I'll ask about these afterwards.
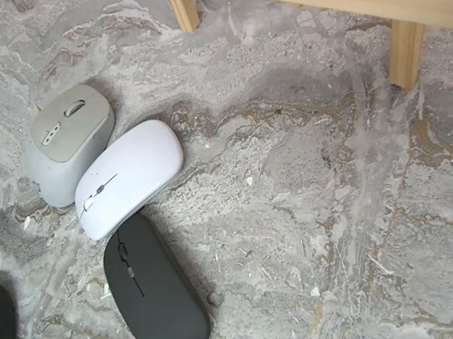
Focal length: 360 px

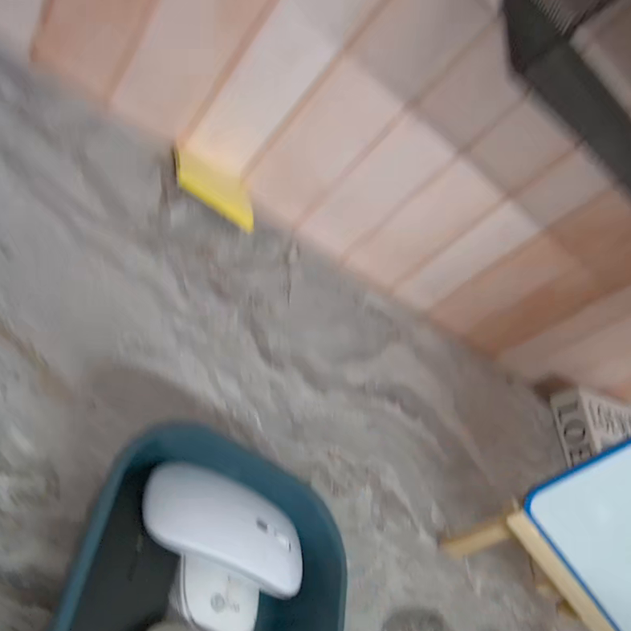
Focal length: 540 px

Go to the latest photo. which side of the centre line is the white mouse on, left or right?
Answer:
left
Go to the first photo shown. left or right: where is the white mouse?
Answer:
left
